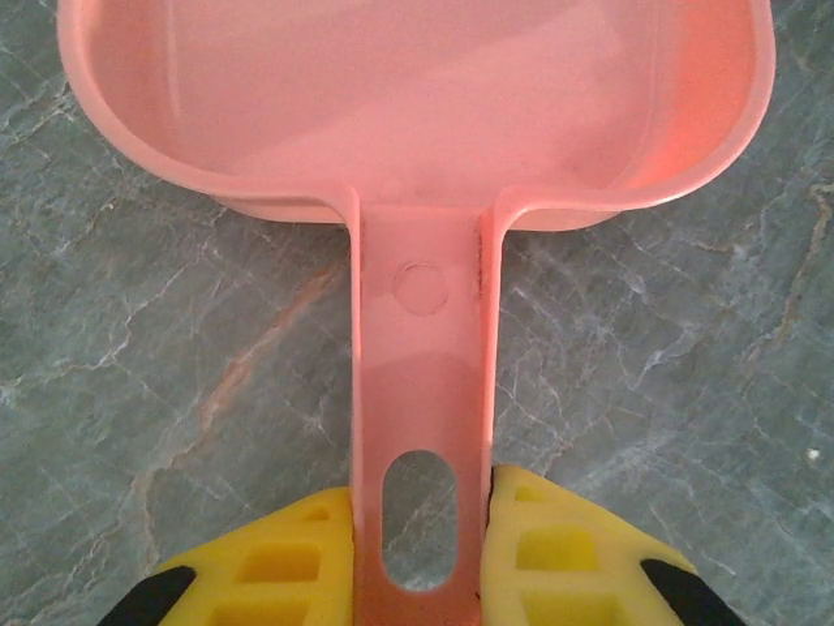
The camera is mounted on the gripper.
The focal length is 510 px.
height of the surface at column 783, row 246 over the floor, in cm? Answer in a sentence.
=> It's 0.0 cm up.
